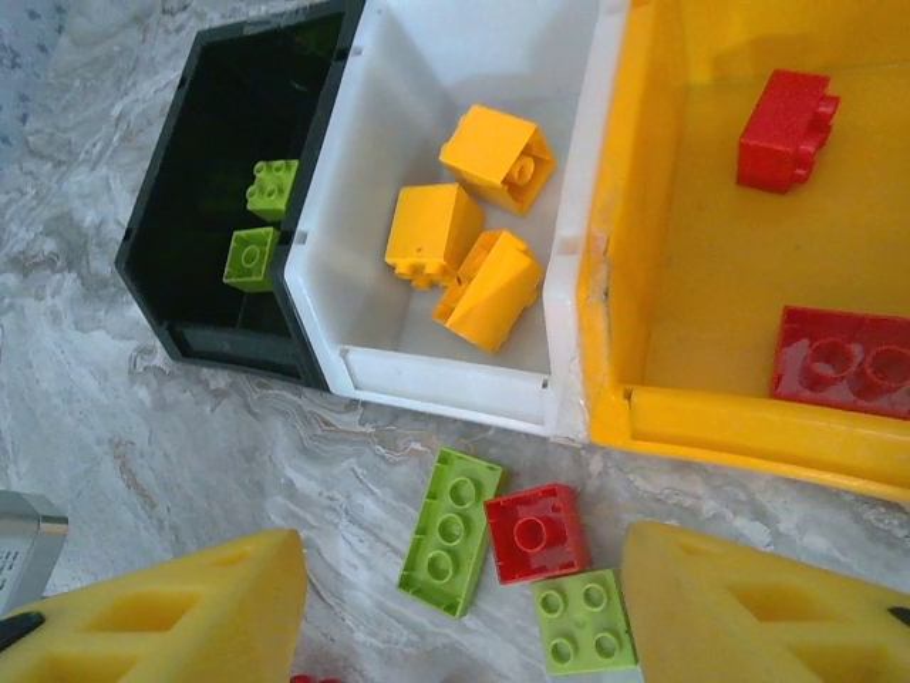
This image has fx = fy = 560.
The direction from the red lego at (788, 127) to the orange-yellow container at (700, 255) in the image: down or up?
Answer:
Down
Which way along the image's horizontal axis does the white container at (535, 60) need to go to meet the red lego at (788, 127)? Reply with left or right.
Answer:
Right
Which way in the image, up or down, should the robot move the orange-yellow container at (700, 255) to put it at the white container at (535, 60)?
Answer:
Up
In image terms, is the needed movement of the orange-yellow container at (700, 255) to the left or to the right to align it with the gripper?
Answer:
Left
